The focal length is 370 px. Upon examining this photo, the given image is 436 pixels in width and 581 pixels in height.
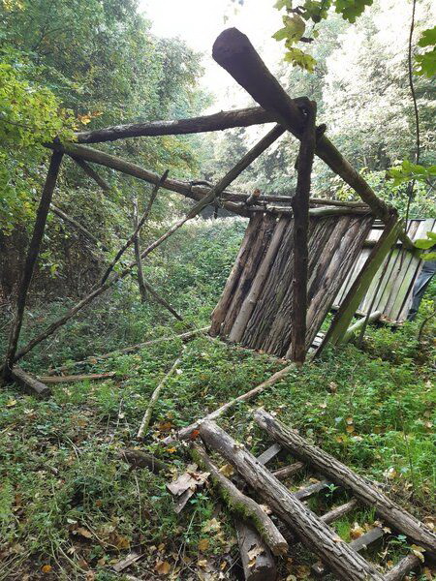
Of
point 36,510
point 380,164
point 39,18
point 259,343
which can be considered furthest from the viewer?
point 380,164

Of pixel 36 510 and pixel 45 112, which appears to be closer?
pixel 36 510

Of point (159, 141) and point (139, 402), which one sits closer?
point (139, 402)

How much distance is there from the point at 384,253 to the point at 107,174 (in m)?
7.24

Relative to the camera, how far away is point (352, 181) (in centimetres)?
421

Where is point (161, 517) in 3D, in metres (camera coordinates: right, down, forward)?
(-0.45, 1.81, 2.98)

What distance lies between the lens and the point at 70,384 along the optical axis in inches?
213

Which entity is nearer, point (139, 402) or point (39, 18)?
point (139, 402)

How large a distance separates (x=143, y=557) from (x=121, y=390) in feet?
7.59

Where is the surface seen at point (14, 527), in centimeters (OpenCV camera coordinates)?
(-151, 176, 278)

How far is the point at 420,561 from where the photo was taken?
246 cm

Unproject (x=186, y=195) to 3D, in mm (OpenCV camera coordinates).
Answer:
(-467, -1417, 5551)

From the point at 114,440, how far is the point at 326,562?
2332 millimetres

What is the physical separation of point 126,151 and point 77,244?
3371 mm

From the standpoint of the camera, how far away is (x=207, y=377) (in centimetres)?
495

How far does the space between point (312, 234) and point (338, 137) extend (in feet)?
39.6

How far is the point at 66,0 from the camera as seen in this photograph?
7.79m

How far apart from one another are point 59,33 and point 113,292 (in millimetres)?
5867

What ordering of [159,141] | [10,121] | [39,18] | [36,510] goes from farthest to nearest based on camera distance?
[159,141] → [39,18] → [10,121] → [36,510]

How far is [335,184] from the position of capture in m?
15.4

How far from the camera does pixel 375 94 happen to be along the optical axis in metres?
14.9

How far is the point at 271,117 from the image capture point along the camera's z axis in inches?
125

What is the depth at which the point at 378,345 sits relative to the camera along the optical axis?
19.8 feet
